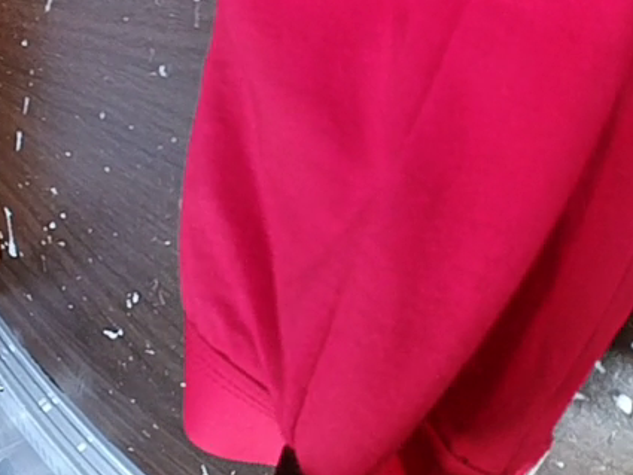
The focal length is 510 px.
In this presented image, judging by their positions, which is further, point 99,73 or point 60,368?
point 60,368

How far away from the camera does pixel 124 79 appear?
0.155 m

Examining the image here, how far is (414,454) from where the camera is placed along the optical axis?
0.304ft

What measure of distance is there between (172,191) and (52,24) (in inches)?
3.71

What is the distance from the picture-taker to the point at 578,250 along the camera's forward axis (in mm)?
76

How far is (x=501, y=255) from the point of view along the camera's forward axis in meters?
0.066

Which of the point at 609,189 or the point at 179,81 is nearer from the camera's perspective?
the point at 609,189

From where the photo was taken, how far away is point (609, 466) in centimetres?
10.1

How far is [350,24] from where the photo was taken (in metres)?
0.084

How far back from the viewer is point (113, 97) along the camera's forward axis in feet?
0.530

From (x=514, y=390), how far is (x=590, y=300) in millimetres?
22

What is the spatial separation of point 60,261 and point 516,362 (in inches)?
8.30

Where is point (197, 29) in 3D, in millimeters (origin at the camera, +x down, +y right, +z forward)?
(-58, -34, 131)

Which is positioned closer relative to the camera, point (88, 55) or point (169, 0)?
point (169, 0)

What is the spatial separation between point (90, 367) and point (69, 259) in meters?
0.063

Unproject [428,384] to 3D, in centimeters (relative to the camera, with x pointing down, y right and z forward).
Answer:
(2.2, 1.6, 7.1)

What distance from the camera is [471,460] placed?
9.2 centimetres

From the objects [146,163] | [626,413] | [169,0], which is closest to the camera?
[626,413]

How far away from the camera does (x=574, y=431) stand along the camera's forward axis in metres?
0.105

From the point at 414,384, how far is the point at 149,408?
0.589 ft

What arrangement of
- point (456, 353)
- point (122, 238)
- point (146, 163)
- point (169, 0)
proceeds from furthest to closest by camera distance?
point (122, 238), point (146, 163), point (169, 0), point (456, 353)

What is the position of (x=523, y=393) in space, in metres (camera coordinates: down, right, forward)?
(0.030, 0.038, 0.086)
